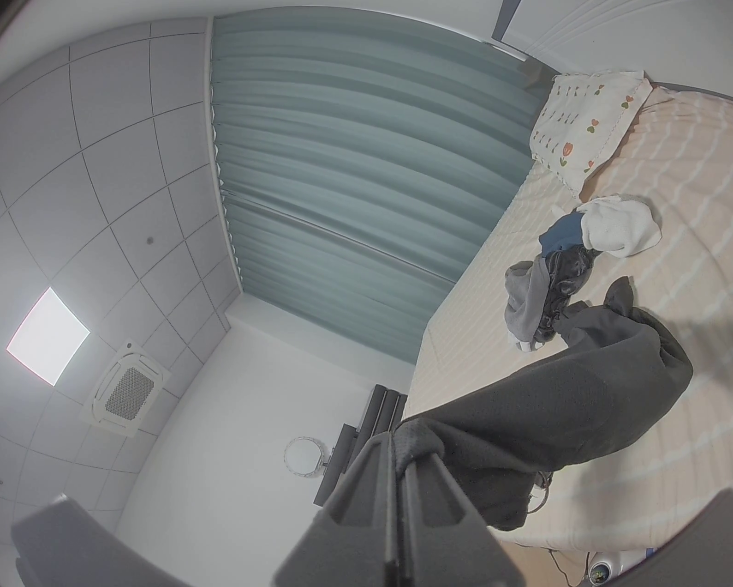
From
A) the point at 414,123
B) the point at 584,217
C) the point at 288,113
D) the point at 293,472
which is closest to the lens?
the point at 584,217

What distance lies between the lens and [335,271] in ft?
8.33

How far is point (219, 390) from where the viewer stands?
299.5cm

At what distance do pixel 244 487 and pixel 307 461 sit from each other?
3.058 feet

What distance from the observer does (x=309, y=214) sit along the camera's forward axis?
2142mm

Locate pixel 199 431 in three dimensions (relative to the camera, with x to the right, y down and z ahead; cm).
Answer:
(-233.8, 182.1, 262.1)

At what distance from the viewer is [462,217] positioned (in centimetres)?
165.6

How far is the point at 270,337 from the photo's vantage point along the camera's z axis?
10.684 feet

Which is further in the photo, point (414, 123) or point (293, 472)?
point (293, 472)

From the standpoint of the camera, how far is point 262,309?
3427 millimetres

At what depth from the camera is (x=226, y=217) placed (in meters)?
2.55

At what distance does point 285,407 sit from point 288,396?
160mm

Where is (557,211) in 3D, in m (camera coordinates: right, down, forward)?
(0.518, -0.237, 0.523)

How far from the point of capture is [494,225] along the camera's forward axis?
62.61 inches

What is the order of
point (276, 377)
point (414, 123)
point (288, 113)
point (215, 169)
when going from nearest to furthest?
point (414, 123) → point (288, 113) → point (215, 169) → point (276, 377)

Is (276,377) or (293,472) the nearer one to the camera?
(293,472)

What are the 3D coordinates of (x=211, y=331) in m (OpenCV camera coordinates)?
(-2.239, 0.508, 3.107)

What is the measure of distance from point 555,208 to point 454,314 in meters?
0.98

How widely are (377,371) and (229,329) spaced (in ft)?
7.94

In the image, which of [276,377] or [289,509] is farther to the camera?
[276,377]

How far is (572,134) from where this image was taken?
0.48 m

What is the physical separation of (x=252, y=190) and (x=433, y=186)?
1.72m

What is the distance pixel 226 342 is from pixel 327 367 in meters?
1.68
